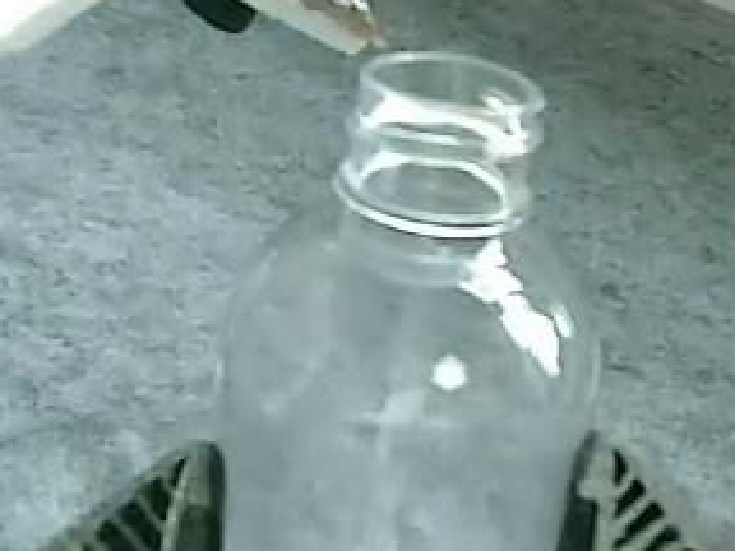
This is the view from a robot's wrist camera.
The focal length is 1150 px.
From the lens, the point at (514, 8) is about 41.7 cm away.
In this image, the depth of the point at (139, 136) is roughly 31.9 cm.
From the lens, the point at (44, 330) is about 26.3 cm away.
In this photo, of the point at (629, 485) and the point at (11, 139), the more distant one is the point at (11, 139).
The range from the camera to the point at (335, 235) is 11.8 cm.
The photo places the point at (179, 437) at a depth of 24.9 cm.
